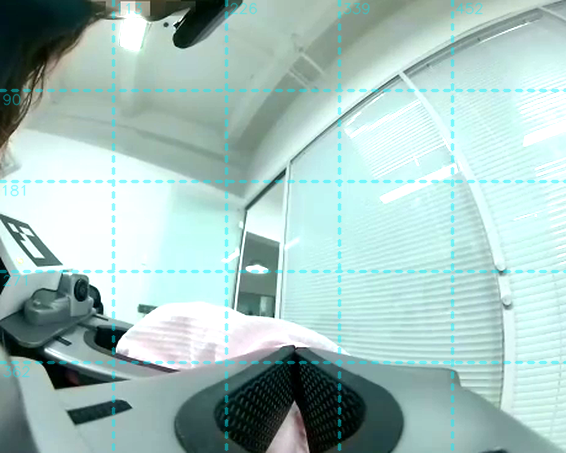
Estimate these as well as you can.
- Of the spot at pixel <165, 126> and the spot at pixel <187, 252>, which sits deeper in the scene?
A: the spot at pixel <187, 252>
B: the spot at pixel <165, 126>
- B
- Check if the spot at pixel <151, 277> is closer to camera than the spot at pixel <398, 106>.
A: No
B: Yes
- A
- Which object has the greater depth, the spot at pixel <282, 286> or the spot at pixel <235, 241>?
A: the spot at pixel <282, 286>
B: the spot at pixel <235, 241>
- B
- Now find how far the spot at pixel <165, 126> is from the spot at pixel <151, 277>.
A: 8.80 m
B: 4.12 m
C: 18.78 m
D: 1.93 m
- D
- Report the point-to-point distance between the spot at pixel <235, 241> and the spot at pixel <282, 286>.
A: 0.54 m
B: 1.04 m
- B
